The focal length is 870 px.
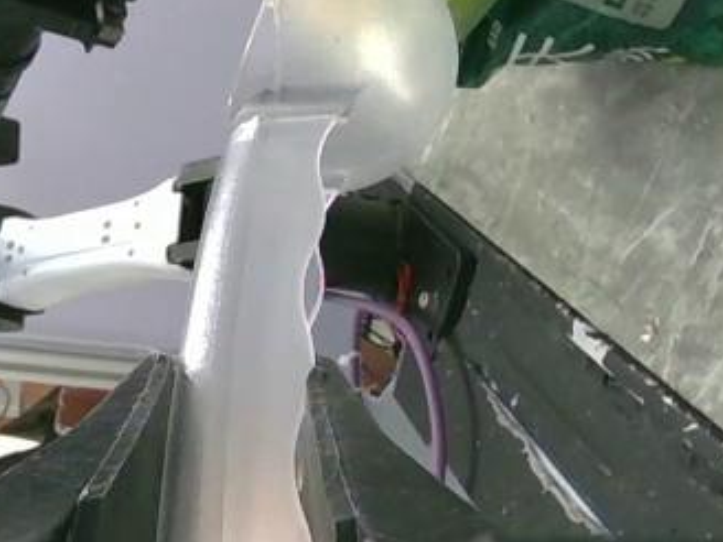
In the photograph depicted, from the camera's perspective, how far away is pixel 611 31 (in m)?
0.33

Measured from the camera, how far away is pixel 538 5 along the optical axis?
326mm

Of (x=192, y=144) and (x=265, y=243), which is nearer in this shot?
(x=265, y=243)

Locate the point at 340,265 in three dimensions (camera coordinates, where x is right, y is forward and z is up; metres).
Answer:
(-0.014, 0.551, 0.004)

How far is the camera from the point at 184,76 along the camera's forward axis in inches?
31.26

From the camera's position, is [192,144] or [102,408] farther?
[192,144]

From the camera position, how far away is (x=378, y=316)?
56.5 centimetres

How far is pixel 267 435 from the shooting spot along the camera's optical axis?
5.01 inches

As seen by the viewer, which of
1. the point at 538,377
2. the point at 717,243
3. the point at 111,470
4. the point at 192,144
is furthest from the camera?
the point at 192,144

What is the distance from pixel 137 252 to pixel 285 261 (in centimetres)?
42.3

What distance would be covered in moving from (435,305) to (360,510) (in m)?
0.44

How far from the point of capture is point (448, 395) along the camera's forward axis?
1.638 ft

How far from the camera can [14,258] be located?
60.8cm

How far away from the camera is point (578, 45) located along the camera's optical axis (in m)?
0.34

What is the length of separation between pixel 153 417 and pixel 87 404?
32.51 inches

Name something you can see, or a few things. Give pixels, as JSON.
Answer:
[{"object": "clear scoop", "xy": [245, 399]}]

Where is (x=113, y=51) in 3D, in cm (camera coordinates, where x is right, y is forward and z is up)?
(-22.5, 76.6, 19.9)

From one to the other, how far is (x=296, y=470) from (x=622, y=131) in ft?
1.00
